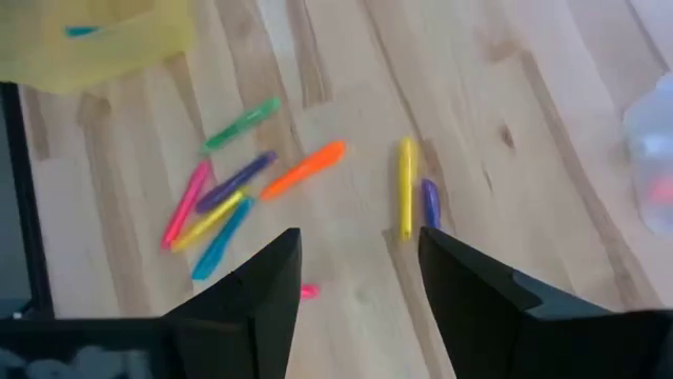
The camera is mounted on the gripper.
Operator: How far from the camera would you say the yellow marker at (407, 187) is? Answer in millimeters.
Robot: Depth: 292 millimeters.
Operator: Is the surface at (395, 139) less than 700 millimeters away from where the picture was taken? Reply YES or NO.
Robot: YES.
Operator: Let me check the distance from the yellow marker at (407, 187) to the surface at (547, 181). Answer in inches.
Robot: roughly 4.6 inches
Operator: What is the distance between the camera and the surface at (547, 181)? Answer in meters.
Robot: The surface at (547, 181) sits about 0.284 meters away.
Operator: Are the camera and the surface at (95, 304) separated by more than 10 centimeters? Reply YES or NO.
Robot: YES.
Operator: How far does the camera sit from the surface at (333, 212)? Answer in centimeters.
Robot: Depth: 30.2 centimeters.
